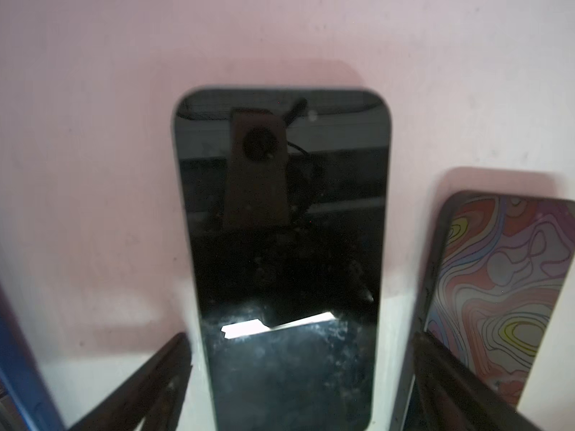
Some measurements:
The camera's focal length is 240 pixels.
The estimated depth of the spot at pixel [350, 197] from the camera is 0.089 m.
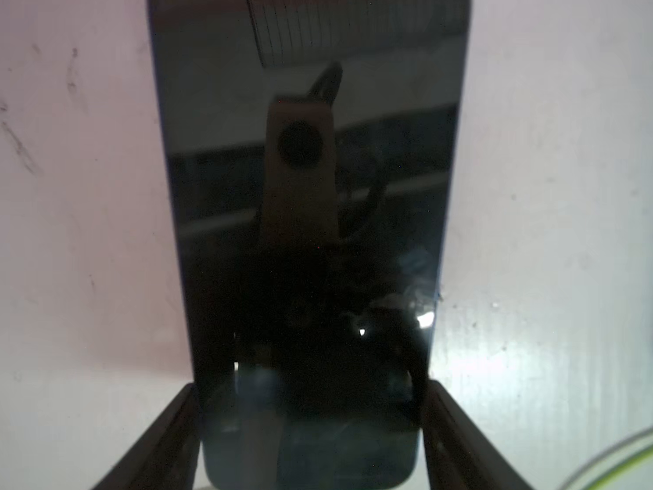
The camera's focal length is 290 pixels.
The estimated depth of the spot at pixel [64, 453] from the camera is 0.112 m.
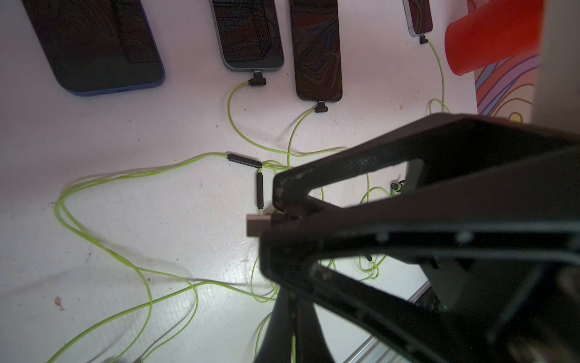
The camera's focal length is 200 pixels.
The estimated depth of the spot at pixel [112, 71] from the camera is 0.163 m.
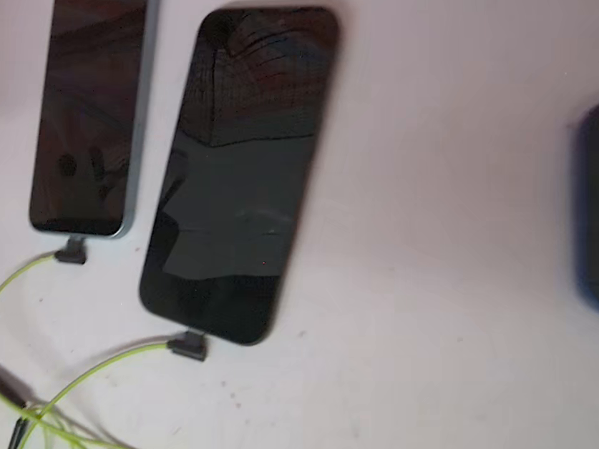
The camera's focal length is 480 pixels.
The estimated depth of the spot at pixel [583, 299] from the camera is 0.206 m.
